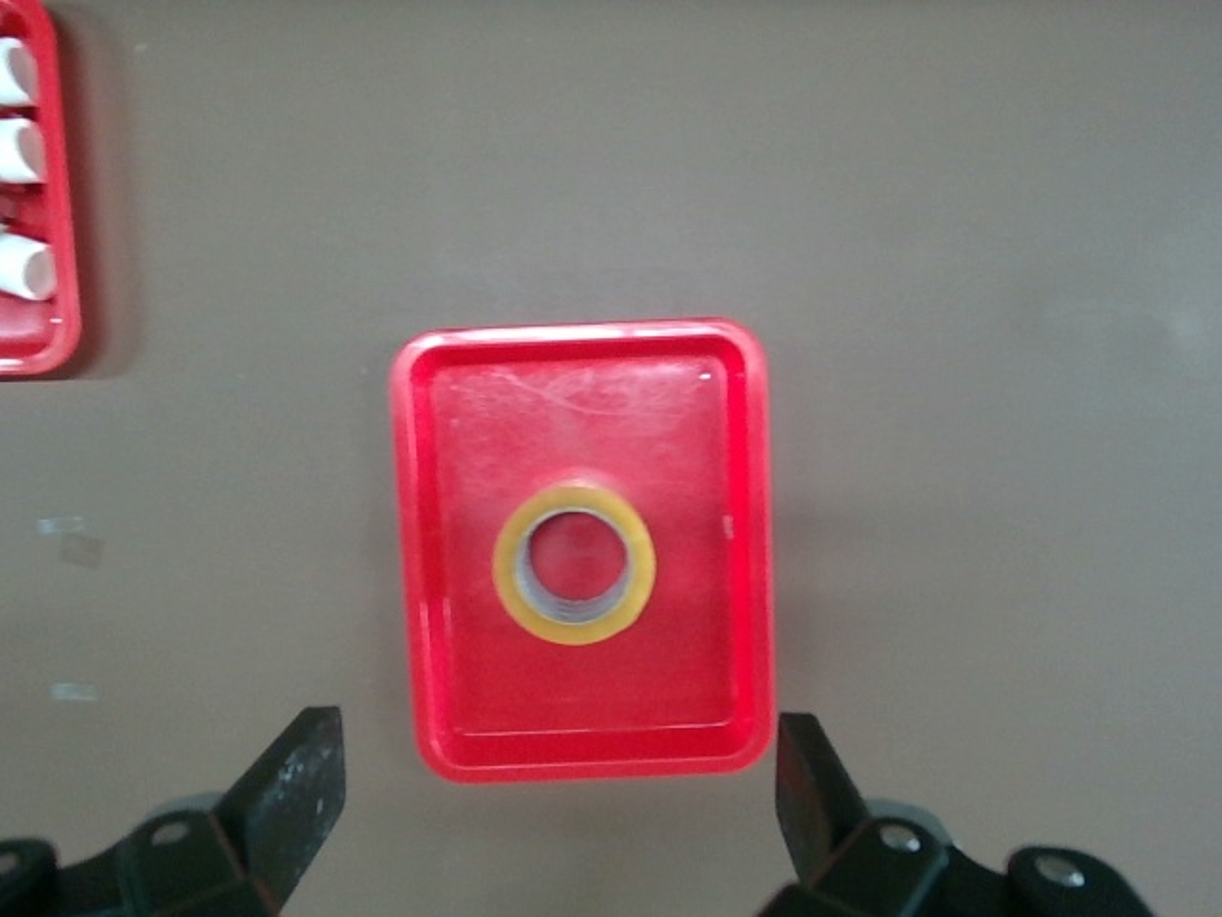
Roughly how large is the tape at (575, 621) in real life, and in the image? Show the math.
Physical span ≈ 11.1 cm
Edges: (538, 492), (610, 635)
Apparent span = √((610 − 538)² + (635 − 492)²) = 160 px
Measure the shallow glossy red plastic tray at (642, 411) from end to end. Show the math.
Physical span ≈ 33.1 cm
Edges: (575, 324), (597, 775)
Apparent span = √((597 − 575)² + (775 − 324)²) = 452 px
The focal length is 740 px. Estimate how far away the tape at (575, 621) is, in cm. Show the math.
Distance = focal length × physical span / apparent span = 740 × 11.1 / 160 = 51.3 cm
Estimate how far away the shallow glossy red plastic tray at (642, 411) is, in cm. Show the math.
Distance = focal length × physical span / apparent span = 740 × 33.1 / 452 = 54.2 cm
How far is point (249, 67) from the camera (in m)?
0.535
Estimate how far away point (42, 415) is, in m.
0.556
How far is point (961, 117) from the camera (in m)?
0.537
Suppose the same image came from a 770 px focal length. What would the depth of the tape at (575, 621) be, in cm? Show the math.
Distance = focal length × physical span / apparent span = 770 × 11.1 / 160 = 53.4 cm
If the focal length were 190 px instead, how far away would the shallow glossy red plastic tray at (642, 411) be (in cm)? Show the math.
Distance = focal length × physical span / apparent span = 190 × 33.1 / 452 = 13.9 cm
